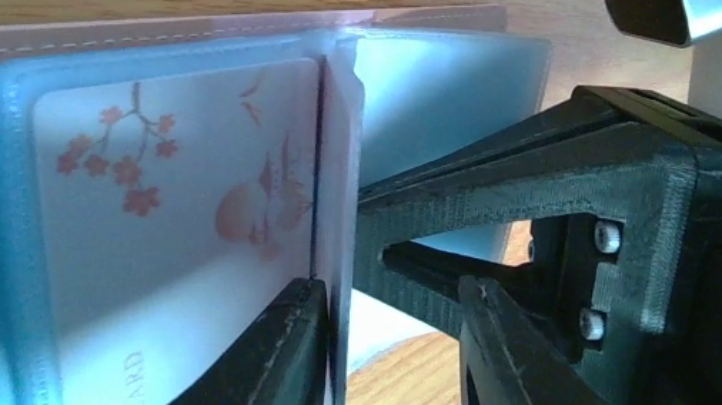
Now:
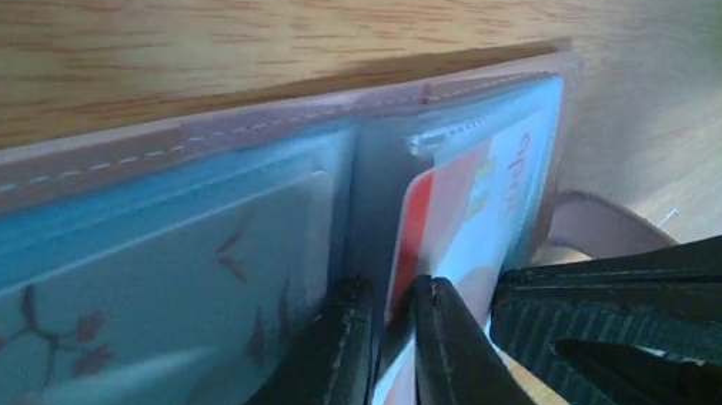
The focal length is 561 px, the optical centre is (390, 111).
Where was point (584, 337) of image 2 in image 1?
moved
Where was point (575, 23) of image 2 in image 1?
out of view
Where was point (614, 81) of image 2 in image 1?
[582, 25]
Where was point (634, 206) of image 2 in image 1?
hidden
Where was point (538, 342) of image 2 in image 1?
moved
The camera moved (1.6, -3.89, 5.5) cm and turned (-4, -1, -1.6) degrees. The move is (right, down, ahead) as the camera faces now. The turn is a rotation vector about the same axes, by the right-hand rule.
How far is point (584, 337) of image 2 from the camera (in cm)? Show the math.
Match in image 1: it moved, so can't triangulate
Depth by eye ≈ 12.5 cm
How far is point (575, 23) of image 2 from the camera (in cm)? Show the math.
Match in image 1: out of view, so can't triangulate
Depth by eye ≈ 13.5 cm
